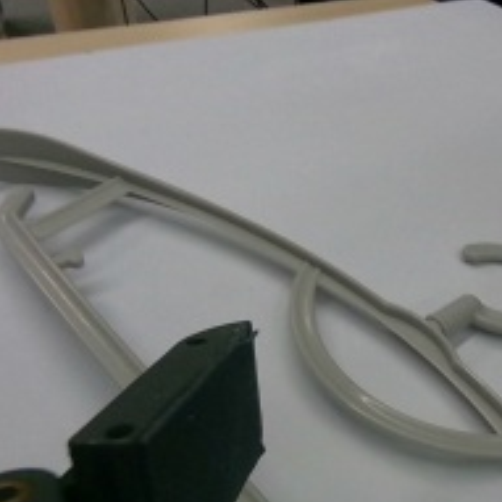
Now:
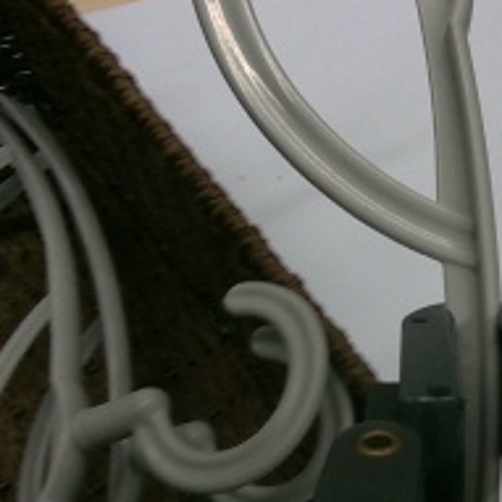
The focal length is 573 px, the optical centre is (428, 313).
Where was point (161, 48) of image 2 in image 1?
out of view
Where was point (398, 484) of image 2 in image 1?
on the gripper
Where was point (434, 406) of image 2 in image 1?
on the gripper
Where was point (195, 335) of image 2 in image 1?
out of view
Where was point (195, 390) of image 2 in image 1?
out of view
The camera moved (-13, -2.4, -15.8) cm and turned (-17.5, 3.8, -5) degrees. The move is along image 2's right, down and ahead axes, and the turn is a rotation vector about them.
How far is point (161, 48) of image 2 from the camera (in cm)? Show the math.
Same point in image 1: out of view, so can't triangulate
Depth by eye ≈ 37.4 cm
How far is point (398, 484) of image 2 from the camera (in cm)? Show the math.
Same point in image 1: it moves with the camera, so can't triangulate
Depth by eye ≈ 6.2 cm
